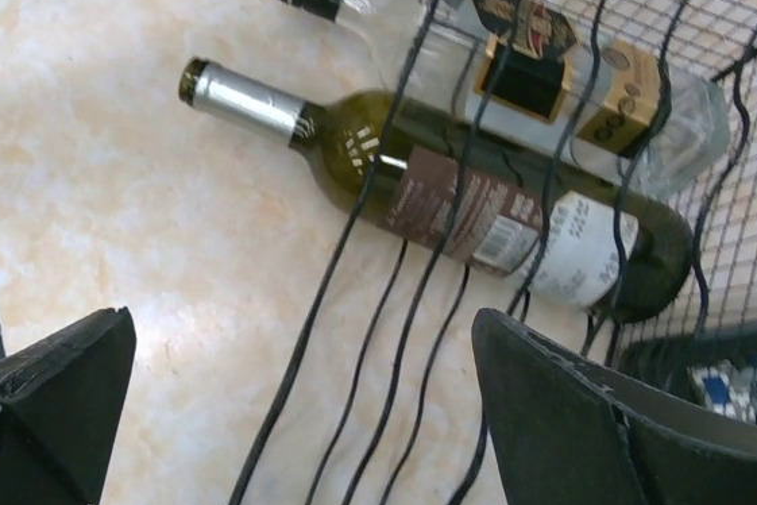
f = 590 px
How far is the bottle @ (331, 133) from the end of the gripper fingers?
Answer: Distance is 18.8 cm.
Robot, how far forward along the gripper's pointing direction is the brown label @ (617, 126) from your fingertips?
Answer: 18.1 cm forward.
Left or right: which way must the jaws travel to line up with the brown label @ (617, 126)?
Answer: Looks like right.
